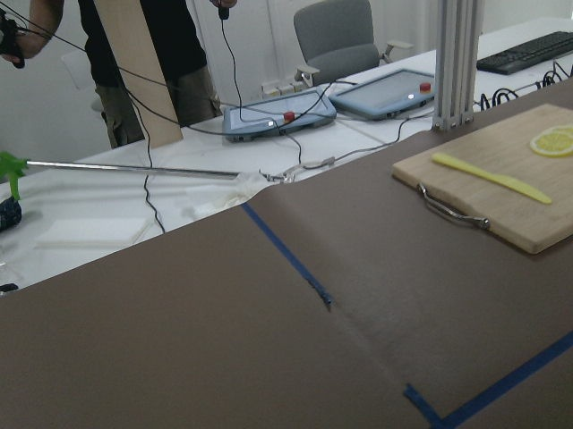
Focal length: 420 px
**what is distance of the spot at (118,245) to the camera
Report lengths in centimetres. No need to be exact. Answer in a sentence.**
The spot at (118,245) appears at a camera distance of 77cm.

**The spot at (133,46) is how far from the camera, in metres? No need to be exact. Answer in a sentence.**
The spot at (133,46) appears at a camera distance of 1.01m.

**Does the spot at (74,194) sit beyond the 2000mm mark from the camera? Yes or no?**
No.

